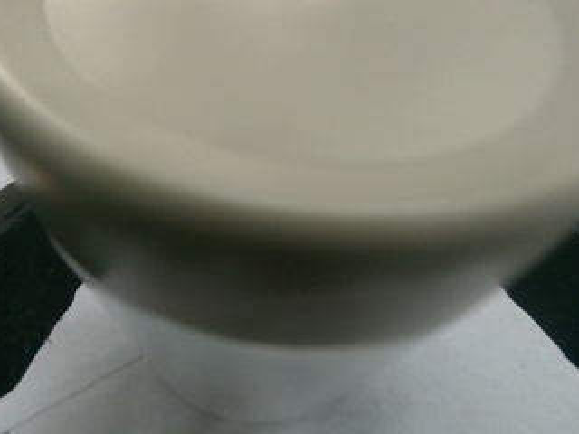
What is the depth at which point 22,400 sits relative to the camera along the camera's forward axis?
0.368 feet

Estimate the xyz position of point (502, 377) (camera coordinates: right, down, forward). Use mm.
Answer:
(70, 53, 135)

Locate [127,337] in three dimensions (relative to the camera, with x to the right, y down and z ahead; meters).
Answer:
(-0.054, 0.040, 0.126)

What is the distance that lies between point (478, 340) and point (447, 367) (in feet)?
0.054

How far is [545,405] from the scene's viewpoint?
13.2 centimetres

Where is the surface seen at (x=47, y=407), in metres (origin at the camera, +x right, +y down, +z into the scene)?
(-0.073, 0.057, 0.112)

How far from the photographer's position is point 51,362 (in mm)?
119

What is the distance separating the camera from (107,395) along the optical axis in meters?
0.116

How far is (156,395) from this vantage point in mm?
118

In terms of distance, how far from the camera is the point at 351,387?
0.127 meters

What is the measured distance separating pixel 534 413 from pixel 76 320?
15.2cm

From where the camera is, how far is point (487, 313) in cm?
14.8

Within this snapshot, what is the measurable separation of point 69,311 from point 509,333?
153mm

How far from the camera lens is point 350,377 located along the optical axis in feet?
0.422

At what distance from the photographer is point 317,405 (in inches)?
4.83

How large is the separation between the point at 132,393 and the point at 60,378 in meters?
0.023
